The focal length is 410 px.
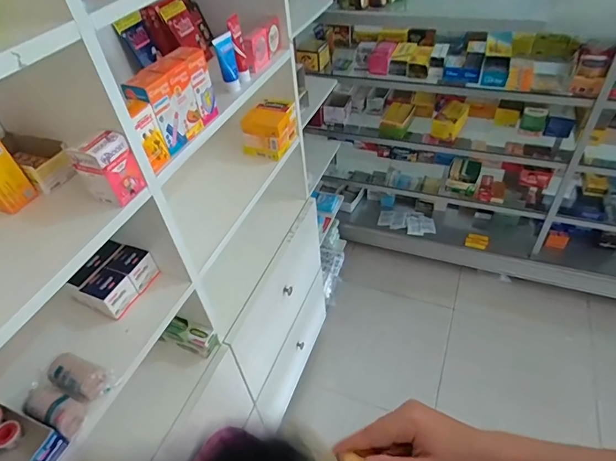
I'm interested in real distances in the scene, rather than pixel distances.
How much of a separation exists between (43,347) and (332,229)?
1.293 meters

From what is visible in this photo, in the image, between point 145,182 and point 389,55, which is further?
point 389,55

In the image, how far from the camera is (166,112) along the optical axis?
1.943ft

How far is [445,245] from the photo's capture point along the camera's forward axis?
5.662 ft

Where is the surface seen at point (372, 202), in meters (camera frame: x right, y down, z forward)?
(0.309, -0.134, 1.950)

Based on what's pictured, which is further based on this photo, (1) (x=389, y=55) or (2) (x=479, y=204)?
(2) (x=479, y=204)

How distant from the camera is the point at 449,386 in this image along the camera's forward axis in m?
1.640

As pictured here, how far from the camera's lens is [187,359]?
85.4 centimetres

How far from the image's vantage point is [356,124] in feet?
6.028

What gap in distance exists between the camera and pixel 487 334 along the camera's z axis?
1658 mm

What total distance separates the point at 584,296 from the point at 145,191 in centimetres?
168.1

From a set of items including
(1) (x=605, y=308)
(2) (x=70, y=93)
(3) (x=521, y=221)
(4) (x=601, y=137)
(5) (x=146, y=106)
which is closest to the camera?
(2) (x=70, y=93)

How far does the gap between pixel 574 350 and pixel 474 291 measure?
1.369 ft

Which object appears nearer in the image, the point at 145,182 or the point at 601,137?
the point at 145,182

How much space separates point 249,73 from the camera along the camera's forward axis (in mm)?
791

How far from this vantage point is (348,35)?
64.78 inches

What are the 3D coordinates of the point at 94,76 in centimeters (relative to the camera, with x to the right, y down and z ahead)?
(-24.6, -17.8, 46.8)

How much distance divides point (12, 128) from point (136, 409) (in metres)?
0.528

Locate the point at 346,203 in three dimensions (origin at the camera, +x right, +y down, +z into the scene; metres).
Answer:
(0.180, -0.126, 1.879)

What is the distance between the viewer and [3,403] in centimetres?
54.9

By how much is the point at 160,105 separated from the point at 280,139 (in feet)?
1.255

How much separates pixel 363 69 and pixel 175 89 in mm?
1044

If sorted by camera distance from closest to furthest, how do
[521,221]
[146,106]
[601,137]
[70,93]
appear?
[70,93], [146,106], [601,137], [521,221]
